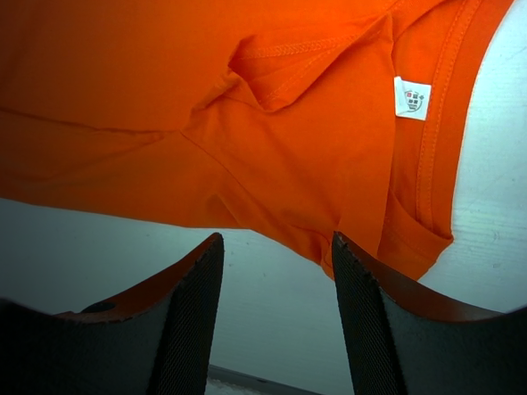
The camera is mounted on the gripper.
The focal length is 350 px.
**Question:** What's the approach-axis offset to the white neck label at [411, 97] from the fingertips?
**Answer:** roughly 13.2 cm

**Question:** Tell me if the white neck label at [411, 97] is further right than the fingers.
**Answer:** yep

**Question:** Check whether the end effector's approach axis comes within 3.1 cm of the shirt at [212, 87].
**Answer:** nope

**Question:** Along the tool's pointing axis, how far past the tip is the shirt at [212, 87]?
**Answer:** roughly 17.0 cm

